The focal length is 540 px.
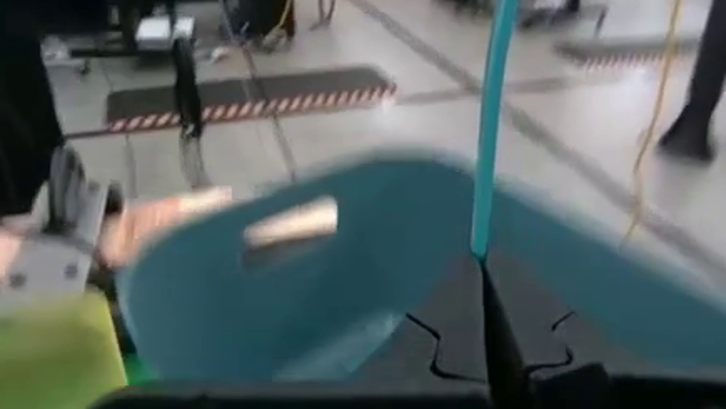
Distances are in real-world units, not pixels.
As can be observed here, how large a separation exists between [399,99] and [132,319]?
9.317 feet

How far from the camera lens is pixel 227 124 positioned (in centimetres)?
265.9

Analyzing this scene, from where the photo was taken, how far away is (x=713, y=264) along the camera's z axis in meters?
1.834

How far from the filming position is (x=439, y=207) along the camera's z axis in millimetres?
322

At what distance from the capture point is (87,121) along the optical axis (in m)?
2.585

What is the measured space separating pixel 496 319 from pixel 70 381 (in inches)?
12.16

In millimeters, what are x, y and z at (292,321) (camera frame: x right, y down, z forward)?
(-41, 69, 327)

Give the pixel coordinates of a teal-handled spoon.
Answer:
(503, 37)

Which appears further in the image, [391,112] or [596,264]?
[391,112]

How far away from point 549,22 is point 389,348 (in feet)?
15.017

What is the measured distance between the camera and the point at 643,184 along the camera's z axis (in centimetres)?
229.1

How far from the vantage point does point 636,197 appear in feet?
7.194

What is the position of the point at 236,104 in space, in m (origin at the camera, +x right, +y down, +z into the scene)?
(-0.651, -0.522, 2.836)

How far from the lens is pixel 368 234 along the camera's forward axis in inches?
14.00

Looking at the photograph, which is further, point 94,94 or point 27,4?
point 94,94

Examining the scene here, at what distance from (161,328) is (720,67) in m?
2.634

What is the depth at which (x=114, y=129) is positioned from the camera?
2539 mm

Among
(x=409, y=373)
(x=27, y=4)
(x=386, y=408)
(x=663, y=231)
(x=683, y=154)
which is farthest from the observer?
(x=683, y=154)
